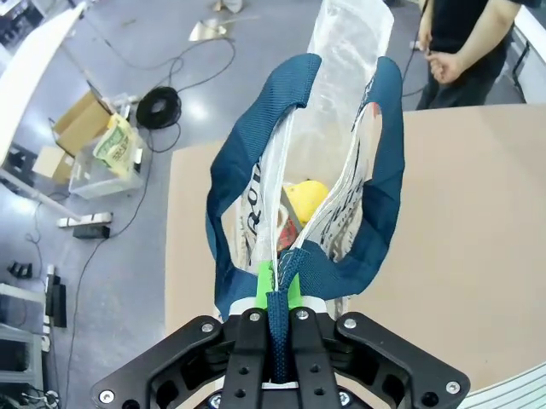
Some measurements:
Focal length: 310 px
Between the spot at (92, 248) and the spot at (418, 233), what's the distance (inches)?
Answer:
73.9 inches
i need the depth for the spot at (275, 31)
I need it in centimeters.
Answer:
207.7 centimeters
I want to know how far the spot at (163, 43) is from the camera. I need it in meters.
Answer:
2.334 meters
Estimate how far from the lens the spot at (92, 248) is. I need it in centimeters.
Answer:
173.7 centimeters
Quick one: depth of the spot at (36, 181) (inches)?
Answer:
82.9 inches
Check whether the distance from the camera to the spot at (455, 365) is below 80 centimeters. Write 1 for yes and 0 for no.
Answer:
1
